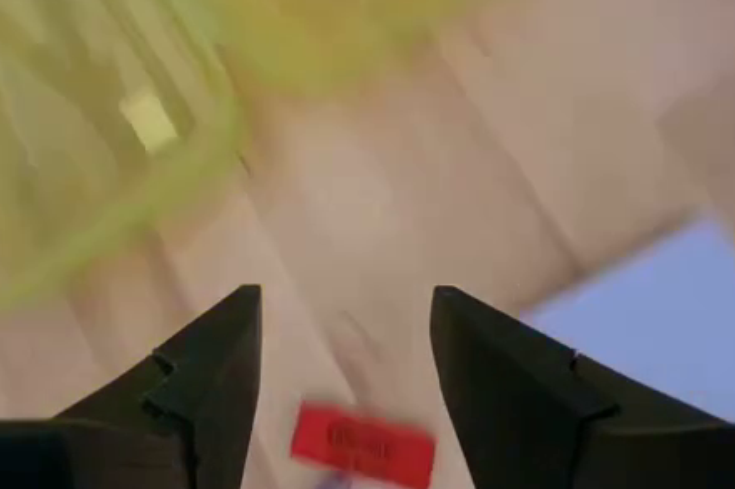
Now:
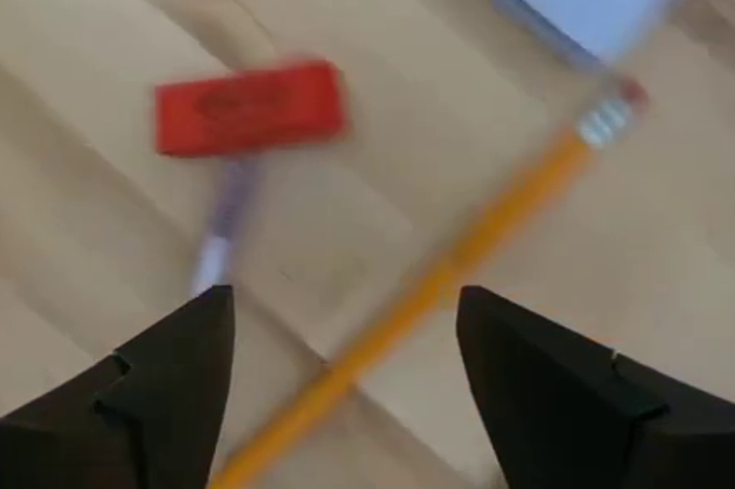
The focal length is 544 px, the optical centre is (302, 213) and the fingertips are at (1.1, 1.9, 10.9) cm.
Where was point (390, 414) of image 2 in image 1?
out of view
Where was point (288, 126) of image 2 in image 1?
[384, 475]
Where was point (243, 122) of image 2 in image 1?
[354, 457]
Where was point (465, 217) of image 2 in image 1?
out of view
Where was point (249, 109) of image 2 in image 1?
[362, 450]
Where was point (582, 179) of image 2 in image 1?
out of view
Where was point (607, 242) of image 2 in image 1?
out of view
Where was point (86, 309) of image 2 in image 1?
out of view
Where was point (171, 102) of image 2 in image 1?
[309, 417]
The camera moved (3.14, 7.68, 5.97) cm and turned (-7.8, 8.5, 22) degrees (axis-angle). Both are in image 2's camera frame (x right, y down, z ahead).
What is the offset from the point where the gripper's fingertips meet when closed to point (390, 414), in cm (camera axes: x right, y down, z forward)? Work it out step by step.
Same point in image 1: out of view, so can't triangulate
Depth ≈ 15.8 cm
Right of the camera = (x - centre x) × depth / focal length = (390 - 302) × 15.8 / 544 = 2.6 cm
Down from the camera = (y - centre y) × depth / focal length = (414 - 213) × 15.8 / 544 = 5.8 cm
Offset = (right, down, depth) - fingertips = (2.6, 5.8, 15.8) - (1.1, 1.9, 10.9) = (1.5, 3.9, 4.9) cm
Would closing now pinch that exact spot? no
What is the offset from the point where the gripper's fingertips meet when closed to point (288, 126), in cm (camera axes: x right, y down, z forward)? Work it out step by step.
Same point in image 1: (384, 475)
Lens distortion: small
Without the rotation = (384, 475) rotated by (7.8, -8.5, -22) degrees = (374, 355)
Parallax in y = 355 - 126 = 229 px
Pixels from centre = 355 - 213 = 142 px
Depth = (focal length × move down - pixels from centre × move ahead) / parallax = (544 × 7.68 - 142 × 5.97) / 229 = (4177.92 - 847.74) / 229 = 3330.18 / 229 = 14.5 cm
Right of the camera = (x - centre x) × depth / focal length = (288 - 302) × 14.5 / 544 = -0.4 cm
Down from the camera = (y - centre y) × depth / focal length = (126 - 213) × 14.5 / 544 = -2.3 cm
Offset = (right, down, depth) - fingertips = (-0.4, -2.3, 14.5) - (1.1, 1.9, 10.9) = (-1.5, -4.2, 3.6) cm
Would closing now pinch that exact spot? no
